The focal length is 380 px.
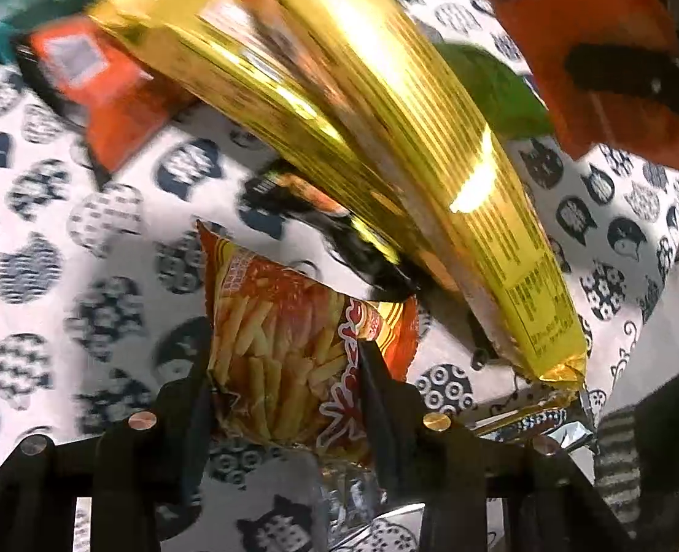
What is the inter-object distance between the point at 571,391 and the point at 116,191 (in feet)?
0.82

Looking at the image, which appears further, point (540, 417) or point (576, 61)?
point (540, 417)

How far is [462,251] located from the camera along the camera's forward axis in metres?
0.12

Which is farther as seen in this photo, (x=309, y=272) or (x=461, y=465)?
(x=309, y=272)

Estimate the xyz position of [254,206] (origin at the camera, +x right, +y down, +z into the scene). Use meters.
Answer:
(-0.043, -0.036, 0.188)

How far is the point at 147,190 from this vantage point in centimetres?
17.6

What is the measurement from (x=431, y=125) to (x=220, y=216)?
0.12 meters

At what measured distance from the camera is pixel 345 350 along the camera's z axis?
0.362ft

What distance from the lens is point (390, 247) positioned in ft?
0.55

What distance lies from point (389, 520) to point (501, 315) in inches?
4.25

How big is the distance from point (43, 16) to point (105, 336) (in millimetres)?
306

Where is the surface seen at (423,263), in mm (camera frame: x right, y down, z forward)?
(38, -5, 167)

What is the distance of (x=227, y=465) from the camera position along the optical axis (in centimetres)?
15.1

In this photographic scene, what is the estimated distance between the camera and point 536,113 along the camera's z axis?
185 mm

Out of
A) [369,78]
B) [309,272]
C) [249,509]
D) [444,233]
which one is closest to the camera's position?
[369,78]

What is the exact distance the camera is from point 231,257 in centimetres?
12.3

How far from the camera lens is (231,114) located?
13.5 cm

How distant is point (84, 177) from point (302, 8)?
154mm

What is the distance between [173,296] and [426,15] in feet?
0.93

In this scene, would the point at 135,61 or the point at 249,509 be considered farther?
the point at 249,509

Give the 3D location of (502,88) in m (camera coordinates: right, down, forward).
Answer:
(0.095, -0.102, 0.179)

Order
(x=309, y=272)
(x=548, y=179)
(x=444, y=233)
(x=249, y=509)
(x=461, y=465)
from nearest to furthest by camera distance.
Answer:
(x=461, y=465), (x=444, y=233), (x=249, y=509), (x=309, y=272), (x=548, y=179)

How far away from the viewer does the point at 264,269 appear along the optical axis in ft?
0.39
